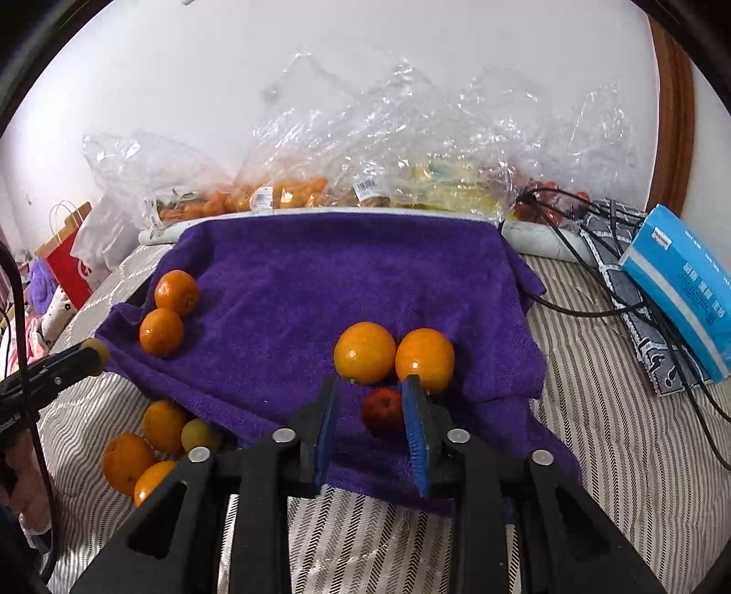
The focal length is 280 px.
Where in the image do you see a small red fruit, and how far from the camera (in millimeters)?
(382,410), 125 millimeters

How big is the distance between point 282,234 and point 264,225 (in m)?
0.03

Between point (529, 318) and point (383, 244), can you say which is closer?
point (529, 318)

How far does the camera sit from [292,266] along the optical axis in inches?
10.07

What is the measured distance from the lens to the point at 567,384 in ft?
0.47

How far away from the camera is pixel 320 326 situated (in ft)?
0.64

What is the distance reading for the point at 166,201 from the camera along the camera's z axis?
35.4 centimetres

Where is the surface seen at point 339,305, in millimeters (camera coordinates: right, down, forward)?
(-24, -4, 209)

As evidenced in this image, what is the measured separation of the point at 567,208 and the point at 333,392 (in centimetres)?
28.2

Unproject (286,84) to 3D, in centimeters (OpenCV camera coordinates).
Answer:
(-11.4, -30.6, 27.6)

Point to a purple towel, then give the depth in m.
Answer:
(320, 274), 0.241 m

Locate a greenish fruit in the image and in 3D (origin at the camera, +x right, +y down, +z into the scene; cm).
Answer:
(199,436), at (-9.5, 6.9, 12.3)

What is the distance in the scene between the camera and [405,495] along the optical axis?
0.10 meters

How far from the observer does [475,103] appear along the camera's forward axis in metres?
0.24

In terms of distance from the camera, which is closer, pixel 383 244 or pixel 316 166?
pixel 383 244

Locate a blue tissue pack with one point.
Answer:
(685, 288)

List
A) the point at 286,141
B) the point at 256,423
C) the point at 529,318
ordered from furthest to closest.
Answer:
the point at 286,141, the point at 529,318, the point at 256,423

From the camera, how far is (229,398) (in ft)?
0.52

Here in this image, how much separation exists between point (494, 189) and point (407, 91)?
0.20 metres

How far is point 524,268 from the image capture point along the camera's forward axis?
204 mm

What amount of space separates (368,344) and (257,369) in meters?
0.08
